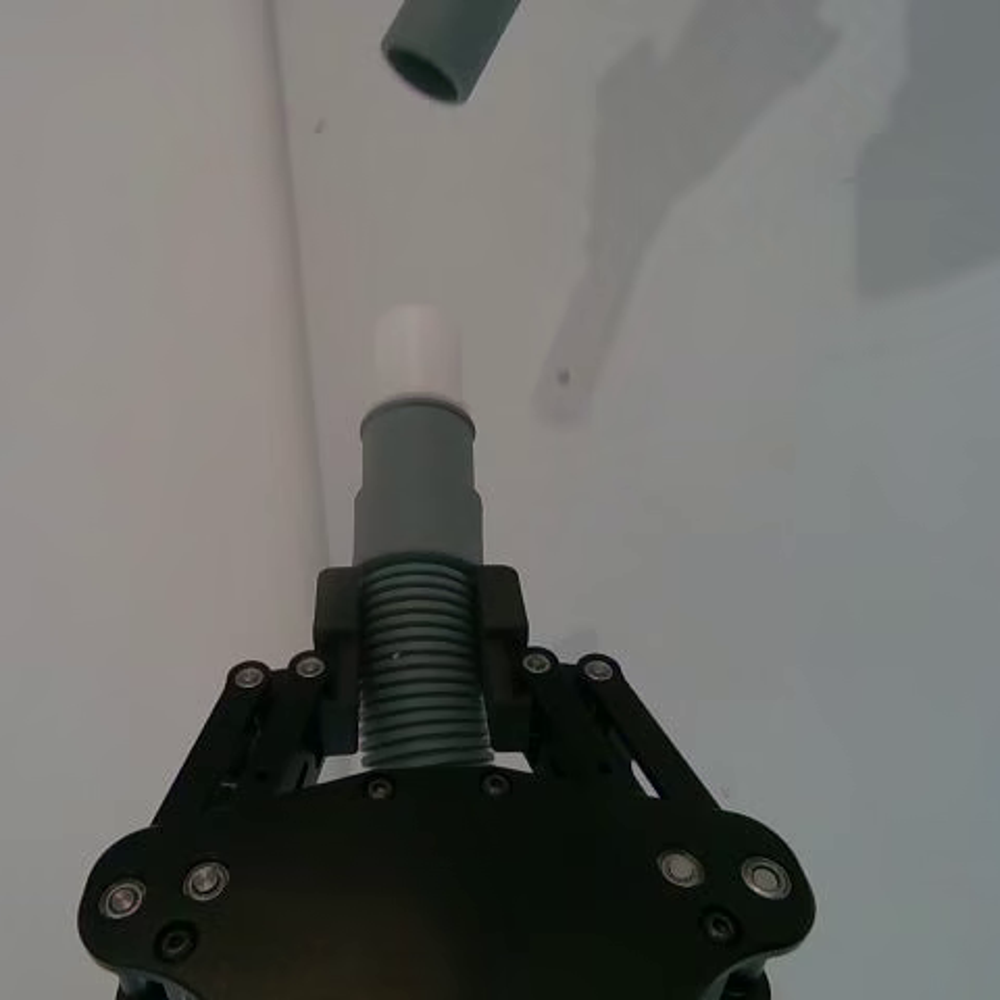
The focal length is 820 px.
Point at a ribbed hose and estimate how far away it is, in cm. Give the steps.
Position in the image: (421, 703)
Opposite edges: (364, 666), (476, 660)
Apparent size = sqrt((476 - 364)^2 + (666 - 660)^2) = 112 px
Actual size: about 2.1 cm
Depth = focal length * actual size / apparent size = 820 * 2.1 / 112 = 15.4 cm
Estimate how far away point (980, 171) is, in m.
0.223
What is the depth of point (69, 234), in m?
0.434
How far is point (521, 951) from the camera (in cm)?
8.6
